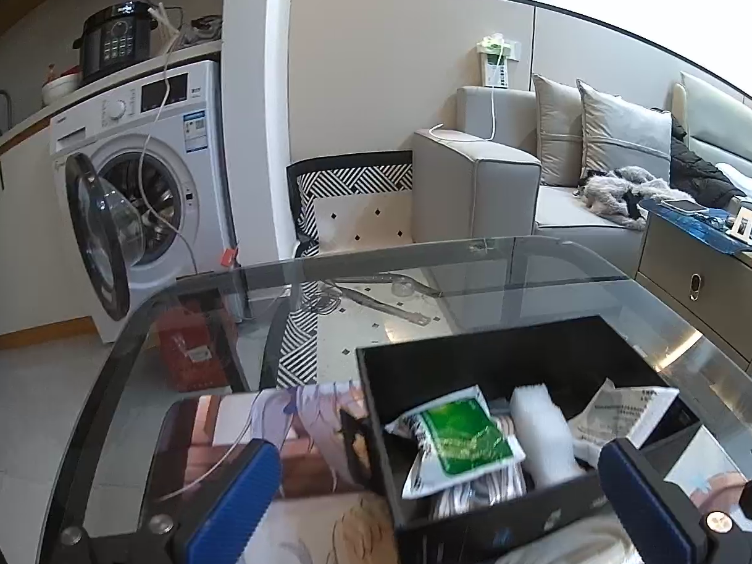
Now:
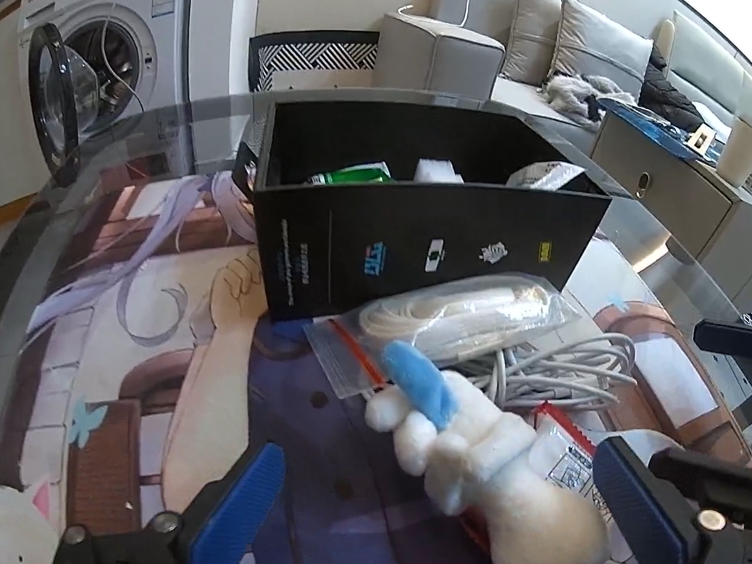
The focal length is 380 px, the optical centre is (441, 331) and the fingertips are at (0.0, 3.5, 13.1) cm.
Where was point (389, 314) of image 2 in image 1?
out of view
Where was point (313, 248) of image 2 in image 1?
[448, 544]
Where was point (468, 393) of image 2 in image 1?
out of view
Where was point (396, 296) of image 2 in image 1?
[519, 553]
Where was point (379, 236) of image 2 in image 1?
[507, 525]
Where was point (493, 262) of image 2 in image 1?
[601, 505]
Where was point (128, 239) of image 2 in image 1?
[223, 474]
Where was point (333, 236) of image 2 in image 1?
[467, 536]
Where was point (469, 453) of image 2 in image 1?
out of view
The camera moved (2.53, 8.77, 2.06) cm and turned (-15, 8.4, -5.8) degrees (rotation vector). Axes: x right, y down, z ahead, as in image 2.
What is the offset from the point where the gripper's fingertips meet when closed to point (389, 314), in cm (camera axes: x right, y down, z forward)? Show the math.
Same point in image 1: out of view, so can't triangulate
Depth by eye ≈ 15.4 cm
Right of the camera = (x - centre x) × depth / focal length = (389 - 441) × 15.4 / 380 = -2.1 cm
Down from the camera = (y - centre y) × depth / focal length = (314 - 331) × 15.4 / 380 = -0.7 cm
Offset = (right, down, depth) - fingertips = (-2.1, -0.7, 15.4) - (0.0, 3.5, 13.1) = (-2.1, -4.2, 2.3) cm
Between the fingers? no
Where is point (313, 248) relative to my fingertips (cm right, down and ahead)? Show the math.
Same point in image 1: (448, 544)
Lens distortion: too large to triangulate
Depth by eye ≈ 15.0 cm
Right of the camera ≈ -5.3 cm
Down from the camera ≈ -3.5 cm
Offset = (right, down, depth) - fingertips = (-5.3, -3.5, 15.0) - (0.0, 3.5, 13.1) = (-5.3, -7.0, 1.9) cm
Between the fingers? no
